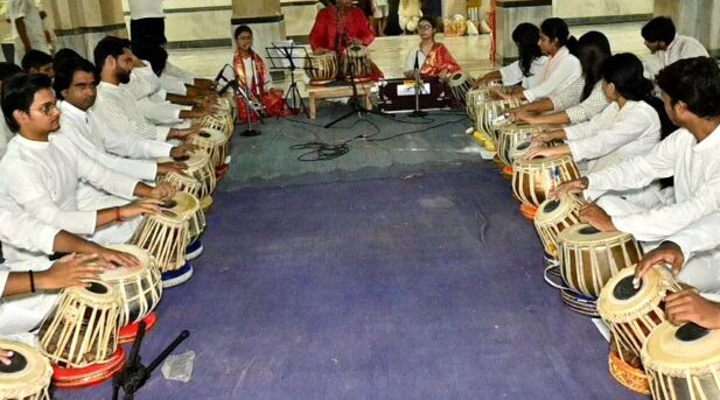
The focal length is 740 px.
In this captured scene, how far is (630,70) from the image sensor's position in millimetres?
3704

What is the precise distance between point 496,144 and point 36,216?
3.13m

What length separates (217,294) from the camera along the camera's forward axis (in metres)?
3.62

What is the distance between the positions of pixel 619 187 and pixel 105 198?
8.53 ft

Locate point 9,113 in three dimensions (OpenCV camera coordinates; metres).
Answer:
(-1.47, -0.36, 3.11)

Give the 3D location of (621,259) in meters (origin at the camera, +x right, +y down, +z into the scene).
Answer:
(1.01, 0.23, 2.83)

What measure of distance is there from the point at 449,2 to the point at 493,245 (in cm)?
1213

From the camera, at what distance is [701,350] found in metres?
2.04

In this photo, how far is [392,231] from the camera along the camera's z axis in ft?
14.1

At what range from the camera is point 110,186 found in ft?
12.1

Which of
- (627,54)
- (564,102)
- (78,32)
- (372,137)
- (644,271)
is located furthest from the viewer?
(78,32)

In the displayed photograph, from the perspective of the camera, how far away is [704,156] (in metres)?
2.82

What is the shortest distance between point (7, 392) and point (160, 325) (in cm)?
123

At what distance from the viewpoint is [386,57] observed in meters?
12.0

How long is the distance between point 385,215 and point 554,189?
145cm

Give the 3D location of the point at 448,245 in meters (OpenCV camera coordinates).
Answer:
(0.49, 0.25, 4.03)

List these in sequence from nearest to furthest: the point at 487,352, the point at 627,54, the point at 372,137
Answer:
the point at 487,352 < the point at 627,54 < the point at 372,137

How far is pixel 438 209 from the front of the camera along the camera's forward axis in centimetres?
463

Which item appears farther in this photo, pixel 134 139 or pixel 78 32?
pixel 78 32

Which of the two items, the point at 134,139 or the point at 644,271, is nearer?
the point at 644,271

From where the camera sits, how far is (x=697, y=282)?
2713 millimetres

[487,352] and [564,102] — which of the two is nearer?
[487,352]

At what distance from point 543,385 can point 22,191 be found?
223 centimetres
